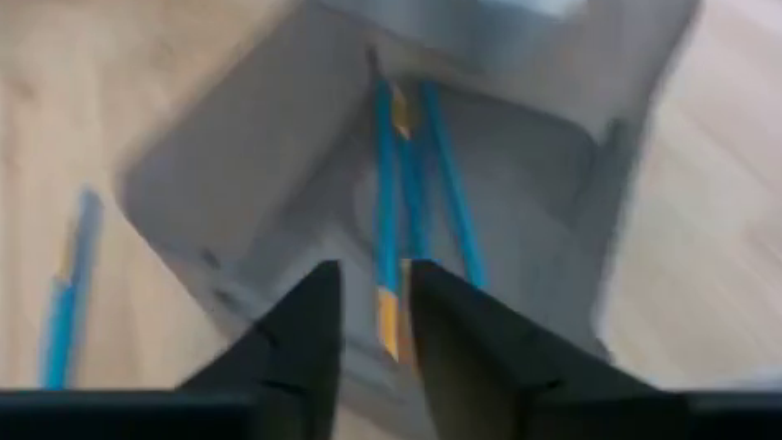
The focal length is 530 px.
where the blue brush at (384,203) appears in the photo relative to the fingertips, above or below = above
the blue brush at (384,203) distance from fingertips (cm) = 13.9
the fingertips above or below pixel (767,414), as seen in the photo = above
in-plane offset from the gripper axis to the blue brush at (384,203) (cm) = 1.8 right, 3.6 down
